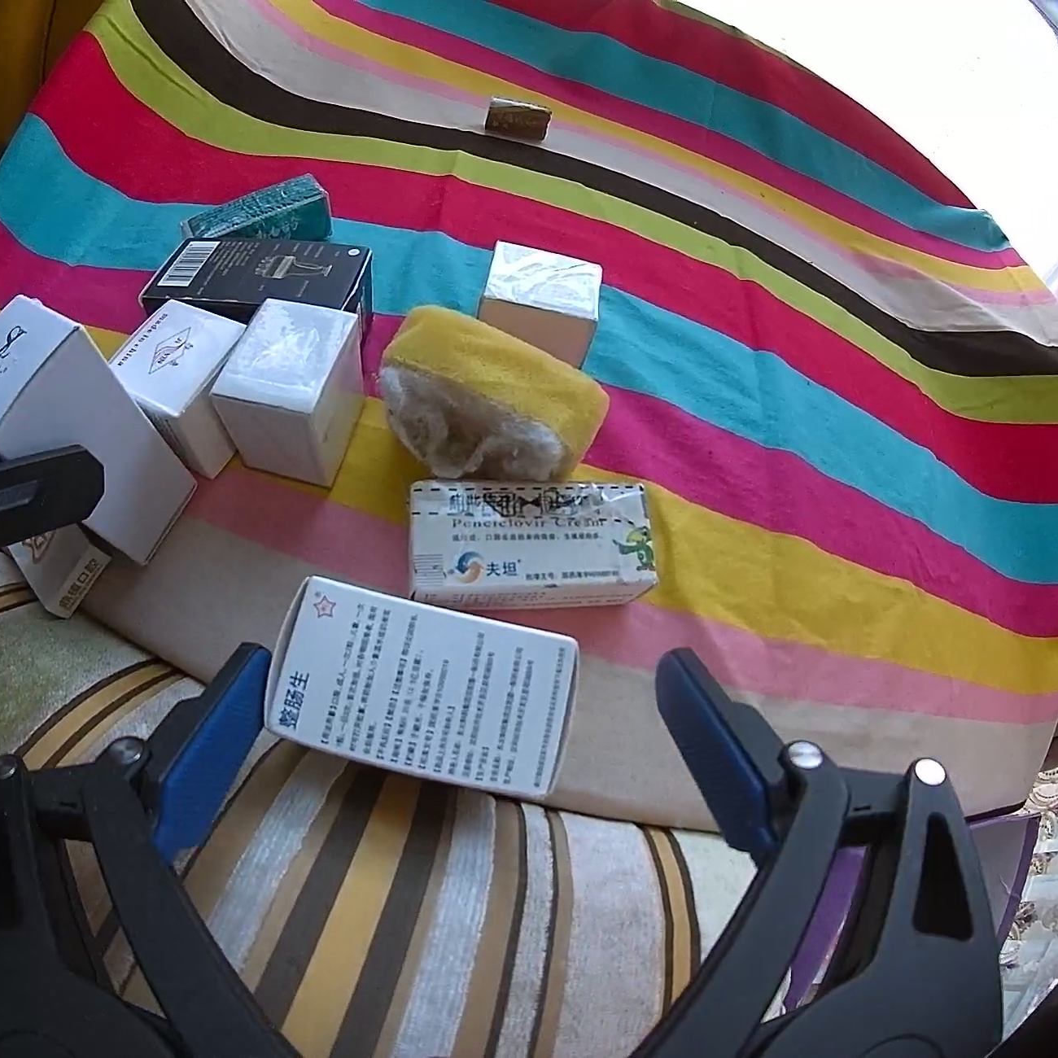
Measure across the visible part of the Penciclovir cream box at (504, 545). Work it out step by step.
True size ≈ 7.2 cm
Endpoints: (408, 545), (653, 545)
Apparent size = 653 - 408 = 245 px
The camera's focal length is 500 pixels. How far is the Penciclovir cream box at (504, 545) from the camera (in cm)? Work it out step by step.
Distance = focal length * true size / apparent size = 500 * 7.2 / 245 = 14.7 cm
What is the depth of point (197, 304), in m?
0.147
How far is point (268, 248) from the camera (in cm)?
15.8
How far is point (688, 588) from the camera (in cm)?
16.4
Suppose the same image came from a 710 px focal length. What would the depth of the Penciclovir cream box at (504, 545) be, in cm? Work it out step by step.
Distance = focal length * true size / apparent size = 710 * 7.2 / 245 = 20.9 cm
